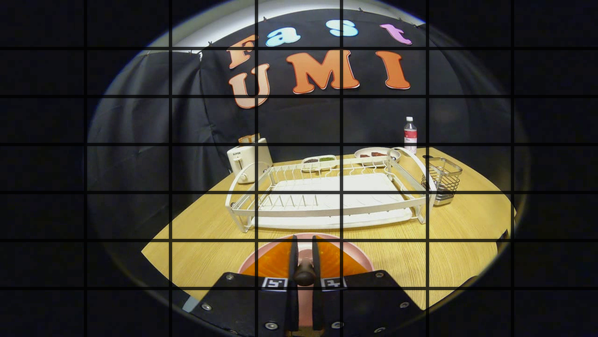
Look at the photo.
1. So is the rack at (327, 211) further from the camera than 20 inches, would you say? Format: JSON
{"answer": false}
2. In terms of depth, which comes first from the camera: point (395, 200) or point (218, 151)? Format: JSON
{"answer": "point (395, 200)"}
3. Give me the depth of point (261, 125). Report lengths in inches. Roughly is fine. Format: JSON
{"answer_in": 33}
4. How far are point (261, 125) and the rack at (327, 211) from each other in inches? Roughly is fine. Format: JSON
{"answer_in": 30}
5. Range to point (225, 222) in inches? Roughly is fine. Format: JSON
{"answer_in": 14}
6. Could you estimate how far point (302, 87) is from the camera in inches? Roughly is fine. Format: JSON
{"answer_in": 27}
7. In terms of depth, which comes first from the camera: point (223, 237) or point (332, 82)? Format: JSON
{"answer": "point (223, 237)"}
